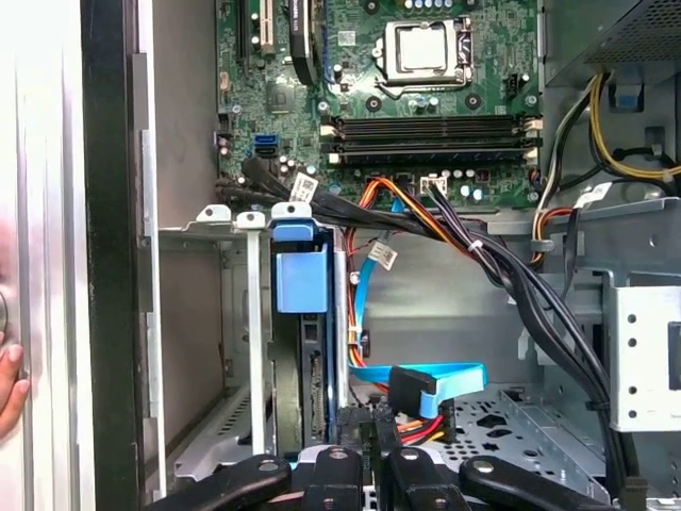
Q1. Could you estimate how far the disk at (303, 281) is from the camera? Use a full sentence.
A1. The distance between the lens and the disk at (303, 281) is 0.184 meters.

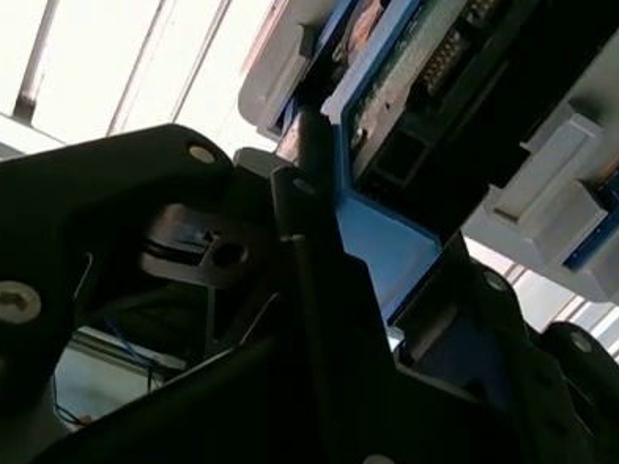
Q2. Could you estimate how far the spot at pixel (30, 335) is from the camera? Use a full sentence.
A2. The distance between the lens and the spot at pixel (30, 335) is 0.068 meters.

